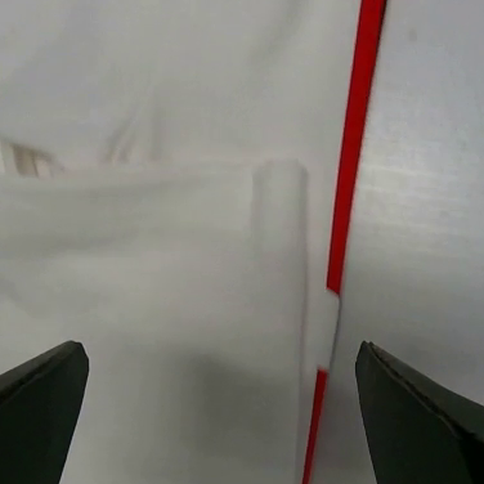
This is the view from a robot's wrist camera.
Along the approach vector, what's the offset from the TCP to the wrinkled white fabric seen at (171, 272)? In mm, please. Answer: Something like 80 millimeters.
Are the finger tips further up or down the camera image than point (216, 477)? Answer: The finger tips are further up in the camera image.
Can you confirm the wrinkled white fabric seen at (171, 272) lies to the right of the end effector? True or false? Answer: False
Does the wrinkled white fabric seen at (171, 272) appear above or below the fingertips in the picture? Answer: In the picture, the wrinkled white fabric seen at (171, 272) is above the fingertips.
